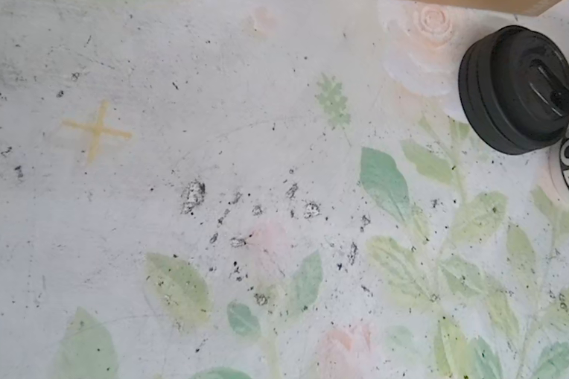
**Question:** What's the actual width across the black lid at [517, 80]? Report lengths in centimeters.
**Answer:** 8.8 centimetres

